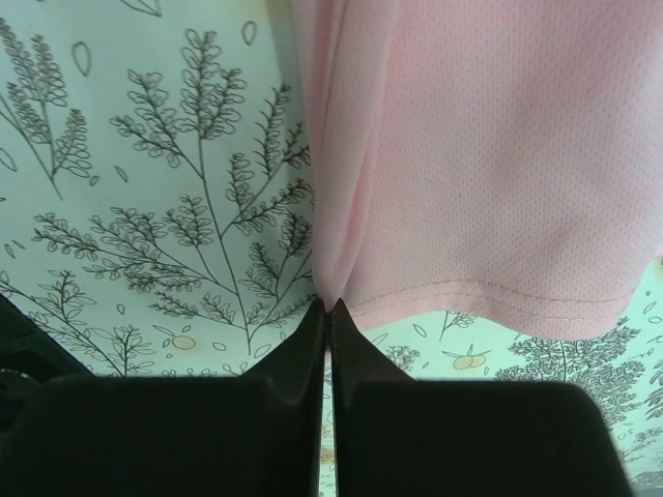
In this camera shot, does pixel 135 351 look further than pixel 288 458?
Yes

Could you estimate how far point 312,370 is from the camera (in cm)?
8.4

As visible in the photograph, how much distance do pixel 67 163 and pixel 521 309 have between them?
147 millimetres

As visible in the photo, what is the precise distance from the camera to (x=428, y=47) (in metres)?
0.092

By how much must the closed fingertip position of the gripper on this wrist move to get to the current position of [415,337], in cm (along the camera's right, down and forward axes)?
(3.7, 1.6, 2.1)

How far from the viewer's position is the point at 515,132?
4.16 inches

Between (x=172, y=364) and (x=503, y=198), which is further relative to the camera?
(x=172, y=364)

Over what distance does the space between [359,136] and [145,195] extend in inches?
2.41

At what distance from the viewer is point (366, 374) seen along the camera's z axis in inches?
3.15

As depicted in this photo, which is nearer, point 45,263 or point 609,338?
point 45,263

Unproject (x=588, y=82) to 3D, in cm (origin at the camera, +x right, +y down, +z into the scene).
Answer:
(6.1, -4.1, 9.6)

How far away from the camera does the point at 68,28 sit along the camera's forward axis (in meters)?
0.084

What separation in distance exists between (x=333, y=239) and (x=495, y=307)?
68 mm

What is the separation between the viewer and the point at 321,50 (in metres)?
0.090

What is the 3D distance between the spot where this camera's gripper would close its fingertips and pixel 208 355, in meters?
0.058

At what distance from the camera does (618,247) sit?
123 millimetres

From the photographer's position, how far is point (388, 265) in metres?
0.136

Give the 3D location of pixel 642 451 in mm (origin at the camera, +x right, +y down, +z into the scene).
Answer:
(226, 145, 293)

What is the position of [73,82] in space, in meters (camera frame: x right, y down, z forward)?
(-0.058, -0.039, 0.091)

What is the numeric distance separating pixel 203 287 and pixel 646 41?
0.138m

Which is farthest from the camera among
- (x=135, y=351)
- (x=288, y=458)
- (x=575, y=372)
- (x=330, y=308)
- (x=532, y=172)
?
(x=575, y=372)

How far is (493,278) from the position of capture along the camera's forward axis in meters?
0.139

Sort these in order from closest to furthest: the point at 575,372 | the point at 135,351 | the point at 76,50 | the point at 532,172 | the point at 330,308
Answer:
the point at 76,50, the point at 532,172, the point at 330,308, the point at 135,351, the point at 575,372

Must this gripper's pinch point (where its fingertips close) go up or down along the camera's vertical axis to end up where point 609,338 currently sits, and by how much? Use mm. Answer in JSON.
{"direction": "down", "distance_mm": 19}

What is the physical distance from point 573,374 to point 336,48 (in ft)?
0.647

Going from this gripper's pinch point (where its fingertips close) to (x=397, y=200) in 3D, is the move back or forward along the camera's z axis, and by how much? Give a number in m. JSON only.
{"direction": "back", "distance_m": 0.030}
